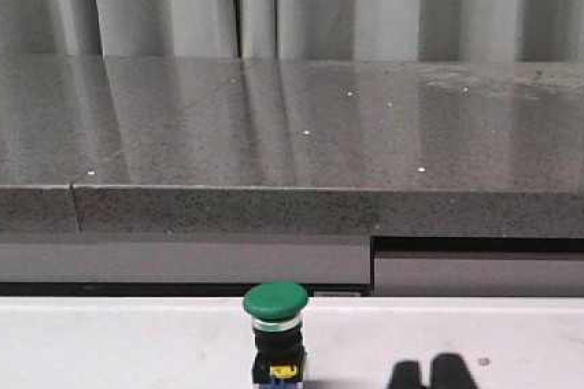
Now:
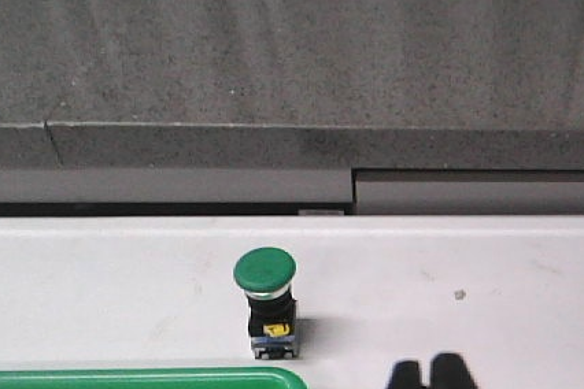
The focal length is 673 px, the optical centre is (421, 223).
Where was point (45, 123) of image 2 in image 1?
[71, 186]
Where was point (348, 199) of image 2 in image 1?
[366, 280]
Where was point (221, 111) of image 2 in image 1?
[243, 179]
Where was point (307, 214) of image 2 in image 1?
[322, 295]
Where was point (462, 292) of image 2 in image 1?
[486, 359]
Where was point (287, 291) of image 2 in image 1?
[298, 325]
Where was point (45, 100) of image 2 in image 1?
[75, 170]
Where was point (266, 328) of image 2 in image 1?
[272, 369]
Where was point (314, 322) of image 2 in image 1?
[324, 384]
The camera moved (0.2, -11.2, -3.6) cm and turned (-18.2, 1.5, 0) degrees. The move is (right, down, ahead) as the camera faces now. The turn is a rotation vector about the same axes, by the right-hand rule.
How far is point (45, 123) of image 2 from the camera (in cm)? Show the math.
In image 1: (71, 186)
Lens distortion: small
Corrected for the turn = (71, 186) rotated by (18.2, -1.5, 0) degrees = (22, -42)
Parallax in y = -42 - 123 = -165 px
Pixels from centre = -42 - 223 = -265 px
Depth = (focal length × move down - pixels from centre × move ahead) / parallax = (673 × (-11.2) - (-265) × (-3.6)) / (-165) = (-7537.6 - 954) / (-165) = -8491.6 / (-165) = 51.5 cm
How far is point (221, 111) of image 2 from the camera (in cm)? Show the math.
In image 1: (243, 179)
Lens distortion: small
Corrected for the turn = (243, 179) rotated by (18.2, -1.5, 0) degrees = (210, -49)
Parallax in y = -49 - 111 = -160 px
Pixels from centre = -49 - 223 = -272 px
Depth = (focal length × move down - pixels from centre × move ahead) / parallax = (673 × (-11.2) - (-272) × (-3.6)) / (-160) = (-7537.6 - 979.2) / (-160) = -8516.8 / (-160) = 53.2 cm
